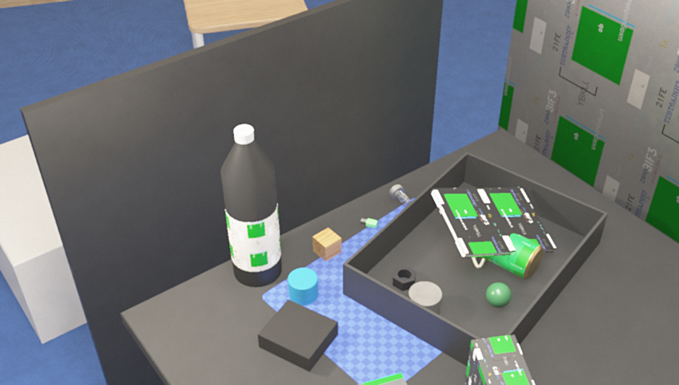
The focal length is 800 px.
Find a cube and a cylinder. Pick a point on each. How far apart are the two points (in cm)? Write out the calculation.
Cube: at (327, 244), depth ≈ 145.5 cm
Cylinder: at (303, 286), depth ≈ 136.8 cm
Offset across the image ≈ 7.8 cm
Depth offset = 145.5 − 136.8 = 8.7 cm
Straight-line distance = √(offset across the image² + depth offset²) = √(7.8² + 8.7²) = 11.7 cm
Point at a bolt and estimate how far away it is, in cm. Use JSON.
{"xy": [399, 194], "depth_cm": 158.7}
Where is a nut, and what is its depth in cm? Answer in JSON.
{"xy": [403, 273], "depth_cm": 143.3}
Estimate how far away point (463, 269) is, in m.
1.45
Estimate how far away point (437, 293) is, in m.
1.35
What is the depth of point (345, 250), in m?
1.50
